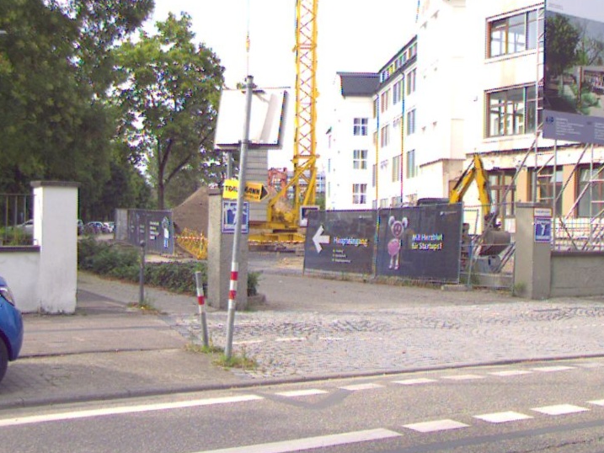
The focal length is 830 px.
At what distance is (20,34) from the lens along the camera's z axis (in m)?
16.6

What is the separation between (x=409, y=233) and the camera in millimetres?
21416

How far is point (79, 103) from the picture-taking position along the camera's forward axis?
794 inches

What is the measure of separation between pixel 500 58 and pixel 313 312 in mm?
35203

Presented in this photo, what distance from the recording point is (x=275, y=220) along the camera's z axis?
42.3m

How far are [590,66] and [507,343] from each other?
10728 millimetres

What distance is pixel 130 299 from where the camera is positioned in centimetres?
1326

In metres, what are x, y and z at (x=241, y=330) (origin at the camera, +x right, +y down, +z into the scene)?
(-0.83, 1.35, 11.15)

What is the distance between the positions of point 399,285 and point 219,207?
6.60m

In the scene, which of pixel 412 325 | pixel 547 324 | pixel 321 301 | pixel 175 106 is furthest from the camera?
pixel 175 106

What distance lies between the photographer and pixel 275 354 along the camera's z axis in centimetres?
955

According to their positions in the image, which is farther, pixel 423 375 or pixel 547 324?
pixel 547 324

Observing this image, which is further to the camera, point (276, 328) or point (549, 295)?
point (549, 295)

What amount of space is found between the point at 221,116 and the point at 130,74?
32.1 meters

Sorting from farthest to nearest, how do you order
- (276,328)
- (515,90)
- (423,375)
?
(515,90) > (276,328) > (423,375)

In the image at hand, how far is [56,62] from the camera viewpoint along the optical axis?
704 inches

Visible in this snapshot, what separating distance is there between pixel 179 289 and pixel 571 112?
33.8ft

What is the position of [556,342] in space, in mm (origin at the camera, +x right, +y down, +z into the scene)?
(3529, 1553, 11959)

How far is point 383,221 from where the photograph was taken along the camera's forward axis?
22500 millimetres

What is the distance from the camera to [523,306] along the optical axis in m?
15.8

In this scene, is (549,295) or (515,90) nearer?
(549,295)

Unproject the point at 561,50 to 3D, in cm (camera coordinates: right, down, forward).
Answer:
(585, -385, 1946)

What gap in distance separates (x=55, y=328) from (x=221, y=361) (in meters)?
2.65
